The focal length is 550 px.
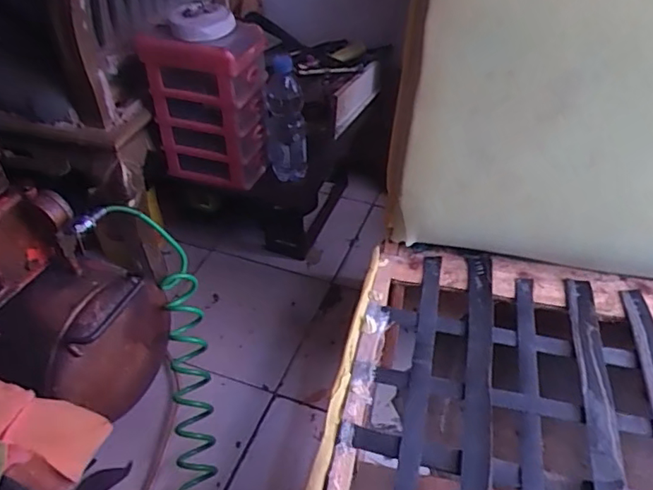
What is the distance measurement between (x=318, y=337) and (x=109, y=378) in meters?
0.428

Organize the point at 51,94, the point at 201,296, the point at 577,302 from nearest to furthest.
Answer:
the point at 577,302, the point at 51,94, the point at 201,296

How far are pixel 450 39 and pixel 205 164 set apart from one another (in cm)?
52.7

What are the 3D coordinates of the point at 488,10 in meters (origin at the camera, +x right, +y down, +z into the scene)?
(0.185, -0.268, 0.632)

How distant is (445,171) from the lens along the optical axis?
0.739 metres

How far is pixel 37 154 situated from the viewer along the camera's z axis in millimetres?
970

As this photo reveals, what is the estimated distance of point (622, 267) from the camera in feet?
2.553

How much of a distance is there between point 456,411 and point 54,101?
0.766 metres

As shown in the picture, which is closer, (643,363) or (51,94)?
(643,363)

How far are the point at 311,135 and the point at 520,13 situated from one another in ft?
1.600

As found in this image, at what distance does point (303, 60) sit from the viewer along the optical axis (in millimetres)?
1246

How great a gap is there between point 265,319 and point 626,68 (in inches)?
29.66

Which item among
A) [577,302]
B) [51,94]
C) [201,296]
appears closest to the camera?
[577,302]

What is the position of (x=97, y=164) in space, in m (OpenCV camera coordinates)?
(-0.391, -0.137, 0.945)

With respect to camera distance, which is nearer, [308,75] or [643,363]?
[643,363]

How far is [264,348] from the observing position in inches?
41.57

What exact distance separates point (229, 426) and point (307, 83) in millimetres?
713

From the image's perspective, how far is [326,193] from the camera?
1.414 m

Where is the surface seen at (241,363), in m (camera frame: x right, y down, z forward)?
(-0.158, 0.219, 1.026)

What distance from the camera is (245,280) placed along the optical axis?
117.8cm

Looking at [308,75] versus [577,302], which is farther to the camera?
[308,75]

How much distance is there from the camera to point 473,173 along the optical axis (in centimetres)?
73.1

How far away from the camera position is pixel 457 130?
0.711 meters
